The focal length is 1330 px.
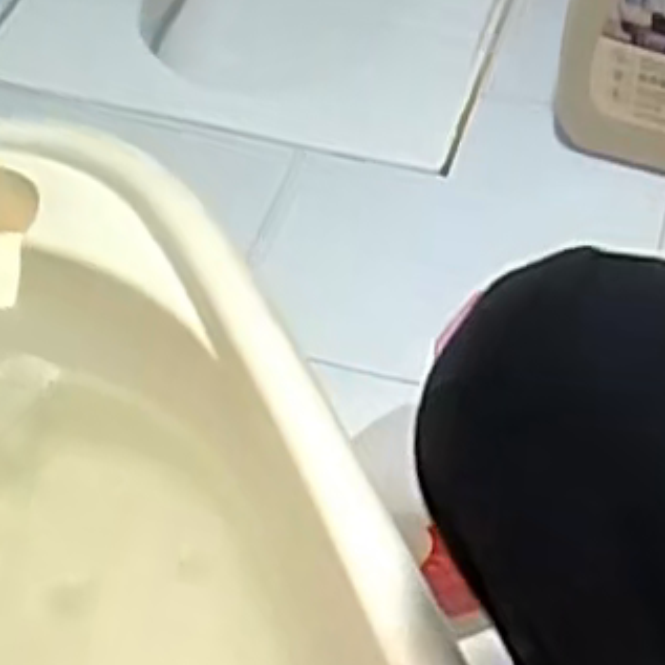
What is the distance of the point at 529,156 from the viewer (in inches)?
40.66

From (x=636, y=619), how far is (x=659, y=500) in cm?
3.8

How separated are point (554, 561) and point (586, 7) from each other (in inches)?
23.20

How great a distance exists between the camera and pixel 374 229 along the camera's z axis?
41.45 inches

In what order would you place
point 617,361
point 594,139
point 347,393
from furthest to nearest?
point 594,139, point 347,393, point 617,361

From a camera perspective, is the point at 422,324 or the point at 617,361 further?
the point at 422,324

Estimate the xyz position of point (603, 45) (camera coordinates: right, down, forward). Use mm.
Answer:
(194, -205, 934)

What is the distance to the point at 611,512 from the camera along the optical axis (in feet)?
1.37

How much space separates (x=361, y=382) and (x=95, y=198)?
24.5 cm

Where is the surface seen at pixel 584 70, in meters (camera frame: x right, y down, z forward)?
(0.185, -0.193, 0.961)

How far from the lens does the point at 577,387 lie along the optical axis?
415 mm

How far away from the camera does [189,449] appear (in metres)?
0.82

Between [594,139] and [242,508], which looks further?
[594,139]

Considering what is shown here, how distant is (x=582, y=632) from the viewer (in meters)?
0.42

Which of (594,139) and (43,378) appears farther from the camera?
(594,139)

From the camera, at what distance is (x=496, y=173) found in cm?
104.2

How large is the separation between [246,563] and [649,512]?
17.40 inches

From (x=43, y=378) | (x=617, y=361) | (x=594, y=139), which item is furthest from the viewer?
(x=594, y=139)

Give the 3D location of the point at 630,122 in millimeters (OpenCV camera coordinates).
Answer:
(224, -157, 982)

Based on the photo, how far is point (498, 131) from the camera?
102.8cm

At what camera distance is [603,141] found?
3.323 feet

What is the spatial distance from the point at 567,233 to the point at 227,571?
1.351 feet

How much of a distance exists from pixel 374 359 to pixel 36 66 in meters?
0.38
